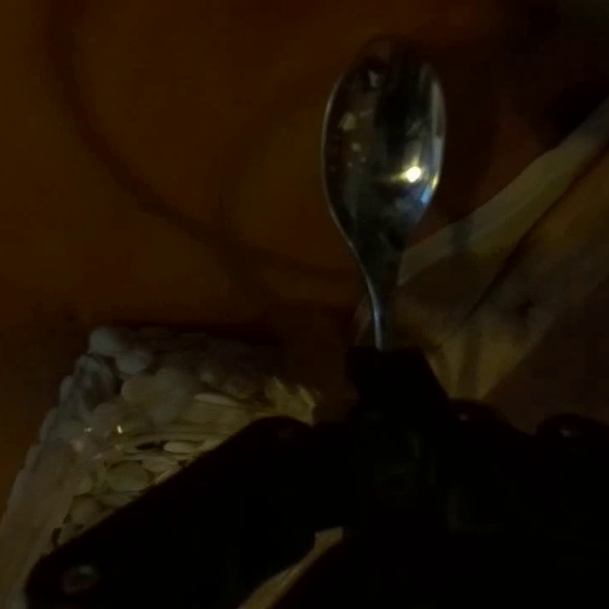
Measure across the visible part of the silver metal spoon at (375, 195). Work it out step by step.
True size ≈ 2.8 cm
Edges: (326, 195), (434, 195)
Size in pixels = 434 − 326 = 108 px
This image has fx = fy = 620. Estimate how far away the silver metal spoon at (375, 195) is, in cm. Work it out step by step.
Depth = focal length × true size ÷ size in pixels = 620 × 2.8 ÷ 108 = 16.1 cm
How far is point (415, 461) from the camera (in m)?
0.11
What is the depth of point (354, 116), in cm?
15.6
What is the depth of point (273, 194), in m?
0.22
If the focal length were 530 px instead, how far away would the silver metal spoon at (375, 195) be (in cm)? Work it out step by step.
Depth = focal length × true size ÷ size in pixels = 530 × 2.8 ÷ 108 = 13.7 cm
